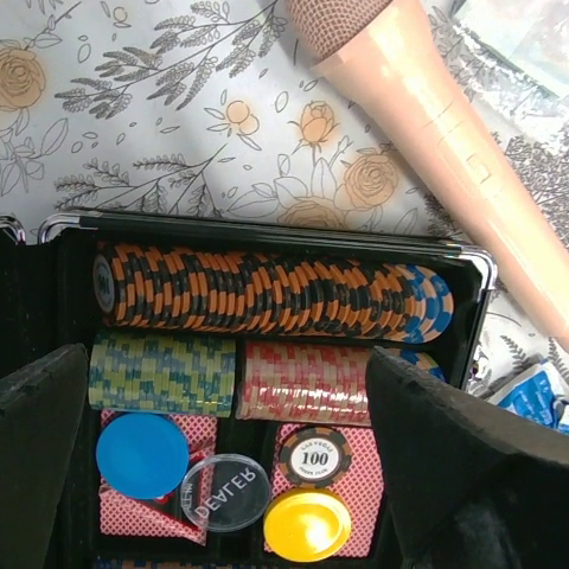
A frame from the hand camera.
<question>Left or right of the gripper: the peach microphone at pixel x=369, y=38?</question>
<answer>Looks like right.</answer>
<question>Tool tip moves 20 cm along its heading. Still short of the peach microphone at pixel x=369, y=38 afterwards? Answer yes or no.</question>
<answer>No.</answer>
